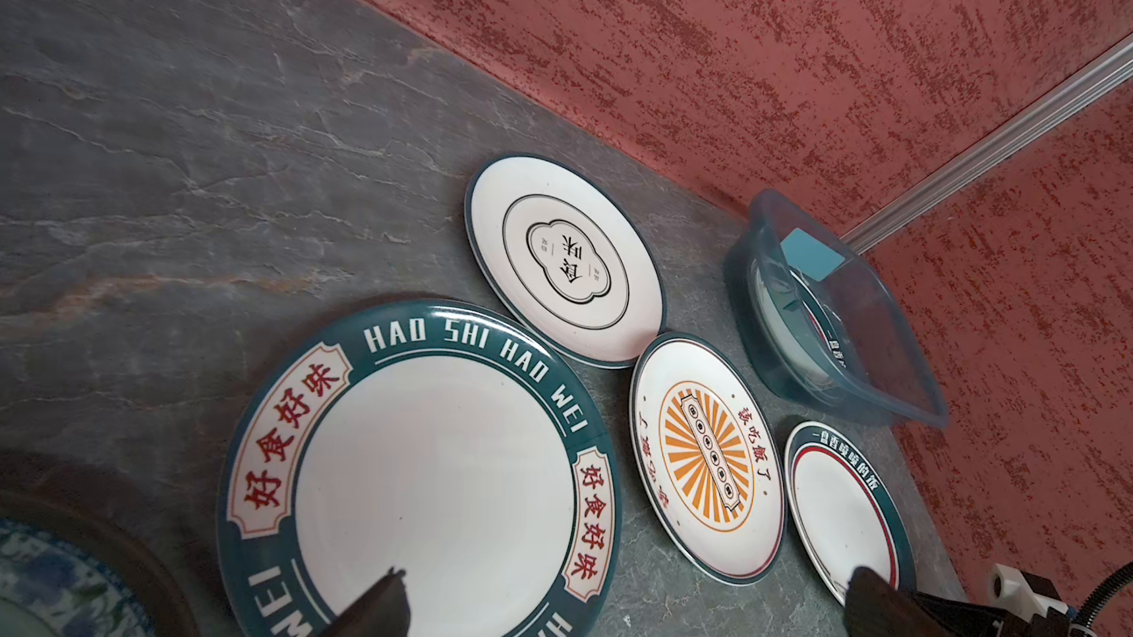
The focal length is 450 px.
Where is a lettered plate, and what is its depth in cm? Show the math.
Pixel: (418, 455)
Opposite edges: (245, 414), (600, 607)
Apparent span = √((600 - 245)² + (607 - 414)²) = 404 px
Actual span ≈ 17.5 cm
Depth = focal length · actual span / apparent span = 450 · 17.5 / 404 = 19.5 cm
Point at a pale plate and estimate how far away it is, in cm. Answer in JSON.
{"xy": [704, 444], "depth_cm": 35.9}
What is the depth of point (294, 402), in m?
0.185
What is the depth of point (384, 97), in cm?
31.4
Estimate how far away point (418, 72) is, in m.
0.348
